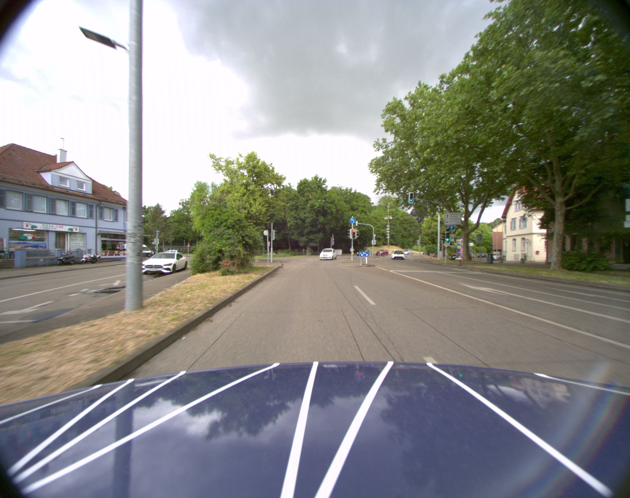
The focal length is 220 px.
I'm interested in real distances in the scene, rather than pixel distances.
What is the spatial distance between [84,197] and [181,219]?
5362cm

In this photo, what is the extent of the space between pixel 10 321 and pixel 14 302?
9.22ft

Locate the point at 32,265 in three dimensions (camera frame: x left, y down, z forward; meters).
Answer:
(22.18, 1.06, 17.32)

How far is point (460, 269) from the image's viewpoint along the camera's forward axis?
17931 mm

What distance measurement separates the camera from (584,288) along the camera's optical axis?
388 inches

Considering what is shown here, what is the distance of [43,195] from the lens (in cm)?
2139

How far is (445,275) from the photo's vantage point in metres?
13.3

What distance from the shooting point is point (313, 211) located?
1679 inches

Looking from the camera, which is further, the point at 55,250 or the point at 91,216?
the point at 91,216

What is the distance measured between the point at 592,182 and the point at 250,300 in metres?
20.6

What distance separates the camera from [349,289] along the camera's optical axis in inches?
348

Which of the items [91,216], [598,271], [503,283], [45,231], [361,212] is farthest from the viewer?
[361,212]

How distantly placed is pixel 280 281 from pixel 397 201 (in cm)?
2124

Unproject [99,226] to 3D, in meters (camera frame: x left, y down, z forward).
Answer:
(25.45, -2.87, 26.00)

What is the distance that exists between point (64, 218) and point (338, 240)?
47168 mm

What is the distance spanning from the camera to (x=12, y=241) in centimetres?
1955

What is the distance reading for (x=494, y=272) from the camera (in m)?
15.1

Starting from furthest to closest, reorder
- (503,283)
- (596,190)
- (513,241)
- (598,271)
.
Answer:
(513,241) > (598,271) > (596,190) > (503,283)

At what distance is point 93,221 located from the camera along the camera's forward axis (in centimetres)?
2543

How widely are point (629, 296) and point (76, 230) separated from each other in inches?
1600

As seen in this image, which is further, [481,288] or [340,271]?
[340,271]

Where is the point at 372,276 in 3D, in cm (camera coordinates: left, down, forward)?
(-318, 140, 1251)

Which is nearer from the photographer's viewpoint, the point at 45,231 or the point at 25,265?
the point at 25,265
